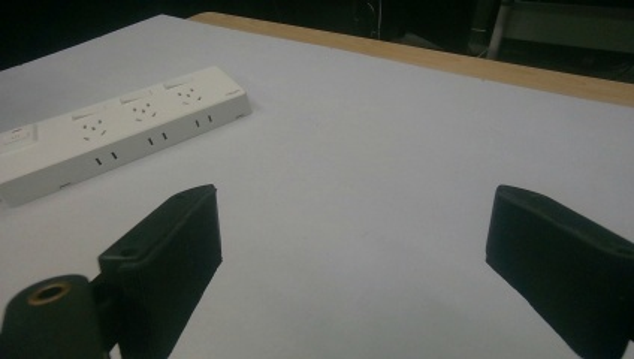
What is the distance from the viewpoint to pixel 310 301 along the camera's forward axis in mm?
184

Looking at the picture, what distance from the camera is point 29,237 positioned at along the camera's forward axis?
0.233m

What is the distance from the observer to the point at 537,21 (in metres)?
1.390

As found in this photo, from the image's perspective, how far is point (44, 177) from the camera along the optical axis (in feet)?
0.850

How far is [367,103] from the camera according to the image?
0.336 metres

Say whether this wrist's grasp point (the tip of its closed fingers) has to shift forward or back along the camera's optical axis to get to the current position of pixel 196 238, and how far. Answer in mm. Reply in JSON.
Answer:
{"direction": "back", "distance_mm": 33}

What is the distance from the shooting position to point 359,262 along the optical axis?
20.0 cm

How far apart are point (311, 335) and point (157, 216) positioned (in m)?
0.124

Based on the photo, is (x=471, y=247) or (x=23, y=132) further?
(x=23, y=132)

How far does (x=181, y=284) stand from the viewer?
0.073 m

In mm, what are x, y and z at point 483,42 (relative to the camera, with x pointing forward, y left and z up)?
(1725, -893, 729)

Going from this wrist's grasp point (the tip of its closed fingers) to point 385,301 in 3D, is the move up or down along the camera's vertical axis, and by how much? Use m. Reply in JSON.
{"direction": "down", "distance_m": 0.062}

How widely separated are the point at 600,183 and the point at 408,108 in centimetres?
16.3

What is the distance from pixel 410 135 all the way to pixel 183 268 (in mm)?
253

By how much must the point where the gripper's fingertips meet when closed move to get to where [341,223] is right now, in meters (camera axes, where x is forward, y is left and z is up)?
(0.110, -0.008, -0.024)

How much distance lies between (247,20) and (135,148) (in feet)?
1.459

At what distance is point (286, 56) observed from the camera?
0.444 meters

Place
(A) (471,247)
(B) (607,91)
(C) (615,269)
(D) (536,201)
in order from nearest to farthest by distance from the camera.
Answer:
(C) (615,269) < (D) (536,201) < (A) (471,247) < (B) (607,91)

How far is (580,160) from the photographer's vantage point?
0.252 metres

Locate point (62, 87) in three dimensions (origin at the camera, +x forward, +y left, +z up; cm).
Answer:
(41.9, 33.1, 11.9)

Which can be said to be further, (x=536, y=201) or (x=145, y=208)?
(x=145, y=208)

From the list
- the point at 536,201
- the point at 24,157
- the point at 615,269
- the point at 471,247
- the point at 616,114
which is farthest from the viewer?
the point at 616,114

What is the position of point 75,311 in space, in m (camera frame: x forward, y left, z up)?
(0.050, 0.037, -0.021)

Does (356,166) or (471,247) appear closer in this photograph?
(471,247)

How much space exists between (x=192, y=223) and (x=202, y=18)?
0.711 metres

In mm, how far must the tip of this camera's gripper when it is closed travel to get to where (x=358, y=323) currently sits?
94

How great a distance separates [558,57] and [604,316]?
1.842 metres
